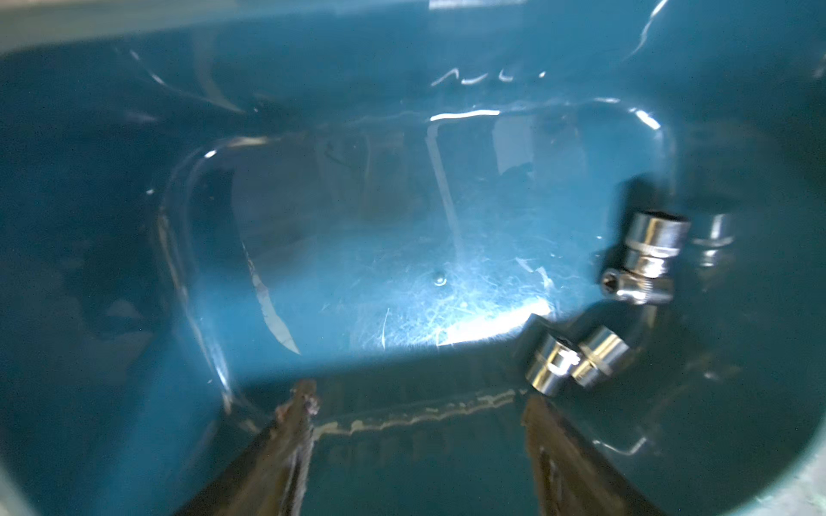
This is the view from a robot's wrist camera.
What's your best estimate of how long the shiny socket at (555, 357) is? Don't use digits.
Three centimetres.
